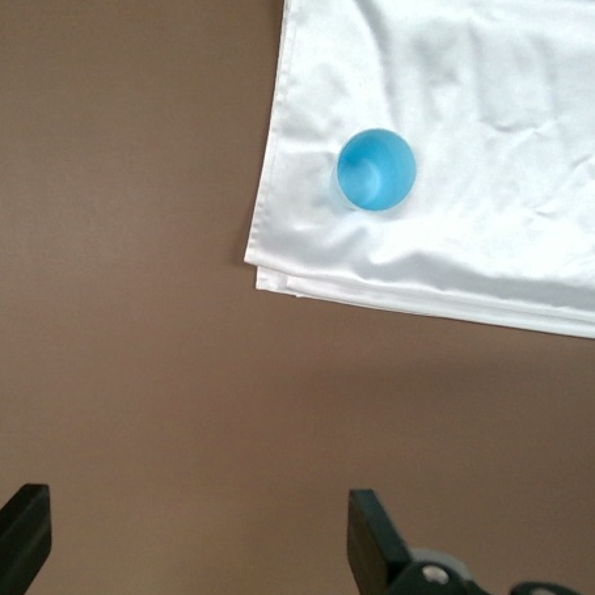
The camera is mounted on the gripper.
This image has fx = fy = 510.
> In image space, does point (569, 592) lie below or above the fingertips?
Below.
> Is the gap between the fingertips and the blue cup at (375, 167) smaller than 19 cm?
No.
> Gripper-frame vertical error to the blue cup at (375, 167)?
Up by 17.7 cm.
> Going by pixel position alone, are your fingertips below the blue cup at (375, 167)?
Yes.
